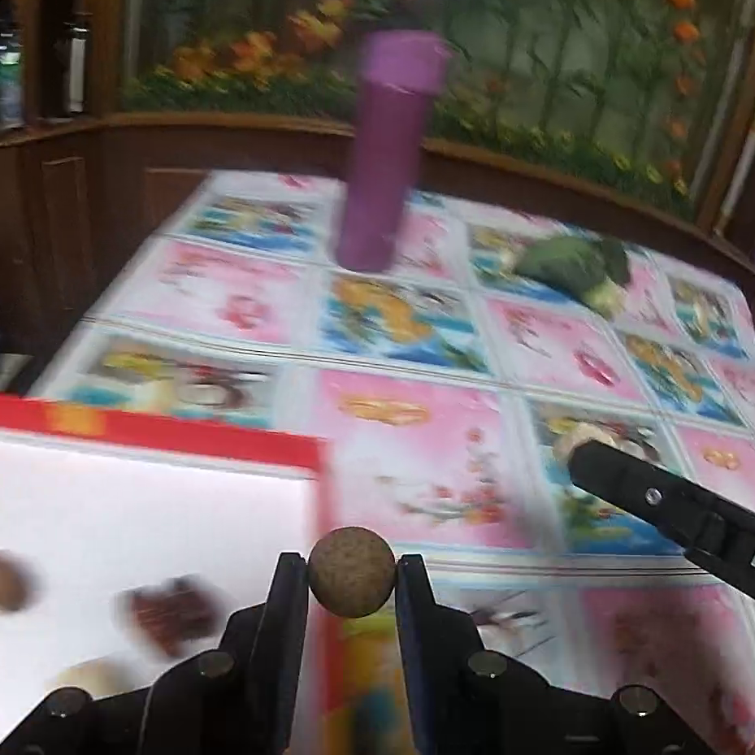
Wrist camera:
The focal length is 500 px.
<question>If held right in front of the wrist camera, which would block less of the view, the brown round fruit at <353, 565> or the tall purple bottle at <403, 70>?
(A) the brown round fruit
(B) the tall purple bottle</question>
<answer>(A) the brown round fruit</answer>
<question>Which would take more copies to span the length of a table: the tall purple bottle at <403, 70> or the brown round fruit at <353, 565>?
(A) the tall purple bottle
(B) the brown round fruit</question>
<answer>(B) the brown round fruit</answer>
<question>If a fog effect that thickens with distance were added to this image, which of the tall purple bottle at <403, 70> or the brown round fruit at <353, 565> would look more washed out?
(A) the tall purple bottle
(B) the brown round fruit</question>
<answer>(A) the tall purple bottle</answer>
